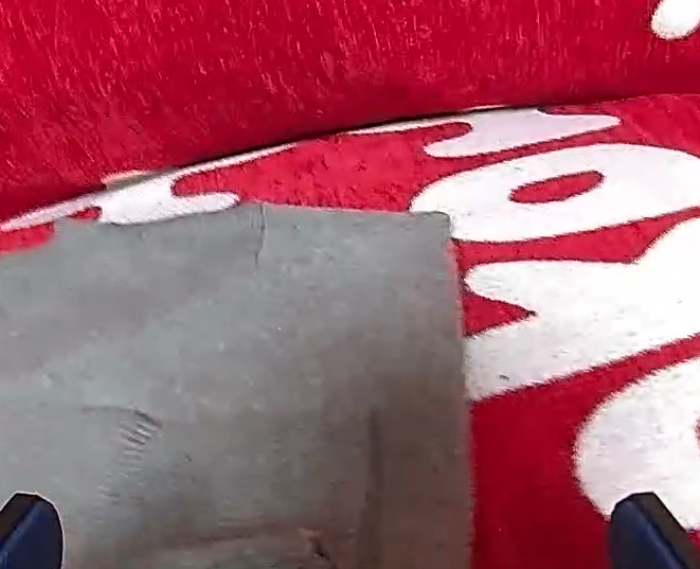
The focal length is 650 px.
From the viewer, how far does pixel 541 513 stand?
0.519ft

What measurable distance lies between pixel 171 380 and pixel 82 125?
0.154 metres

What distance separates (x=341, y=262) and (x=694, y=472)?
13.5cm

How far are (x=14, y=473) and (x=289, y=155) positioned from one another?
0.205 m

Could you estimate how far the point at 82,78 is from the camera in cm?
26.9

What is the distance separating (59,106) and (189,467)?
192 mm

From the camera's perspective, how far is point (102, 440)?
0.636ft

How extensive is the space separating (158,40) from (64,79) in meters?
0.049

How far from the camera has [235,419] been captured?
18.9cm

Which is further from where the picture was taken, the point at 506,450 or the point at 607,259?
the point at 607,259

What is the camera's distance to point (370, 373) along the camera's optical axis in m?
0.186

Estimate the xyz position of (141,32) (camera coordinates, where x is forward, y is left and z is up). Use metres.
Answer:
(0.258, 0.090, 0.110)

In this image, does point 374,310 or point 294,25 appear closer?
point 374,310

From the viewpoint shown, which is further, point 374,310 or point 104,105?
point 104,105

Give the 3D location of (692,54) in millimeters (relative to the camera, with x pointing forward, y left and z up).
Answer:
(276, -169, 115)

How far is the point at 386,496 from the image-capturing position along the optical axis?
15.5cm

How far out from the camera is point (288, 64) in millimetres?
278

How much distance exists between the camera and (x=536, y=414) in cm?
18.2

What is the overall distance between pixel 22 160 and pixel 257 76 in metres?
0.131

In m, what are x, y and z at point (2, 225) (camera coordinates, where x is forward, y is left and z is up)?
(0.343, 0.203, 0.037)

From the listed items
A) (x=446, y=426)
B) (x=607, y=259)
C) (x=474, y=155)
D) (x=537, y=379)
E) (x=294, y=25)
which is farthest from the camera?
(x=474, y=155)

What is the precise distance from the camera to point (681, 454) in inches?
6.38

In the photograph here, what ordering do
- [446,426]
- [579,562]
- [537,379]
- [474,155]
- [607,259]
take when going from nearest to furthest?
1. [579,562]
2. [446,426]
3. [537,379]
4. [607,259]
5. [474,155]
